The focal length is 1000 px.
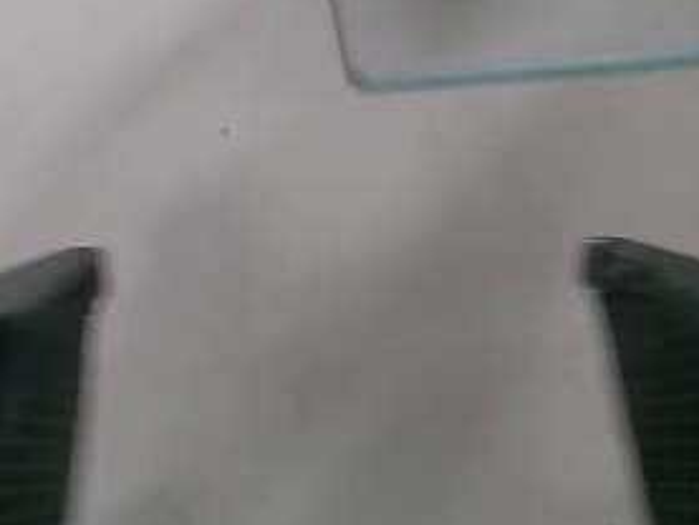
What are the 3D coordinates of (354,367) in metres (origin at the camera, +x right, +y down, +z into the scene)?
(0.001, 0.013, 0.125)

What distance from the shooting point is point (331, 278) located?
0.428 feet

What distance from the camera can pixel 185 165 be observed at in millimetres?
139

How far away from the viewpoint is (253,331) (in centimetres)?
12.6

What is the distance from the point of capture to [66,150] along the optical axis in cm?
13.9

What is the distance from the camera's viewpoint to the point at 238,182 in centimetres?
13.7

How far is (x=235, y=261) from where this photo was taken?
13.1 centimetres

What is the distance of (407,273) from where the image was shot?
13.0 centimetres

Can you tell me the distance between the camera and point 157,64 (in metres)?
0.147

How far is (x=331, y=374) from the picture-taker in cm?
12.4
